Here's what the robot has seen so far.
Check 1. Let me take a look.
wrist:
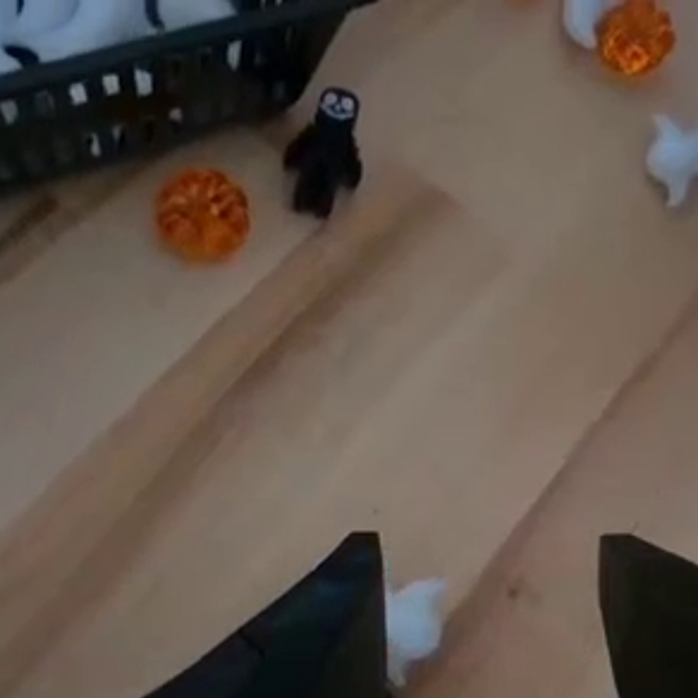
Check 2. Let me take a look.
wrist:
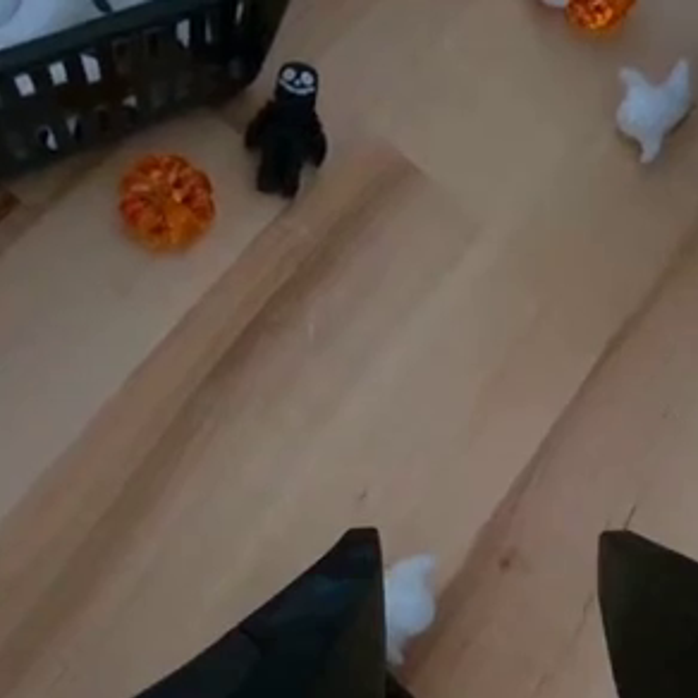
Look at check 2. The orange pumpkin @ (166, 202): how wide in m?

0.023

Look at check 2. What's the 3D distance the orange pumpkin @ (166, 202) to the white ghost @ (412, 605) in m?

0.116

